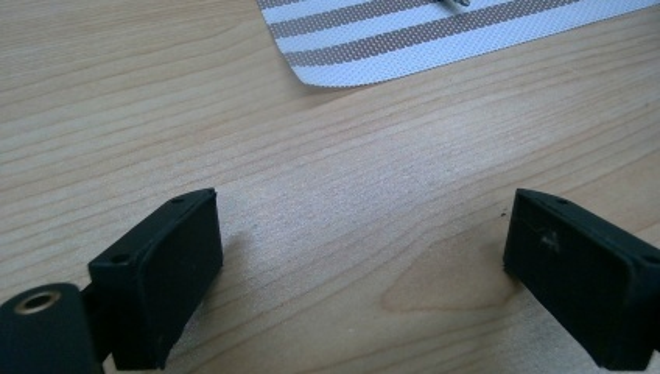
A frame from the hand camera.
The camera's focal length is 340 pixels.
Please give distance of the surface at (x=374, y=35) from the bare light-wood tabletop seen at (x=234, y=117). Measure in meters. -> 0.071 meters
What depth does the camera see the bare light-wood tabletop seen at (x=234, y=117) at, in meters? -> 0.126 meters
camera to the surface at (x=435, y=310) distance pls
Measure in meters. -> 0.095 meters
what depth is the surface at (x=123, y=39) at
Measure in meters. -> 0.145 meters
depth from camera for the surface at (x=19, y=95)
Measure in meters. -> 0.130 meters
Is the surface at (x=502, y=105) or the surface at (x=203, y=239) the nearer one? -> the surface at (x=203, y=239)
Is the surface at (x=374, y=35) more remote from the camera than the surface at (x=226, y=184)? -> yep
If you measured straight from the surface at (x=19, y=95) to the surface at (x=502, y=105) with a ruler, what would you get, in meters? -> 0.186 meters
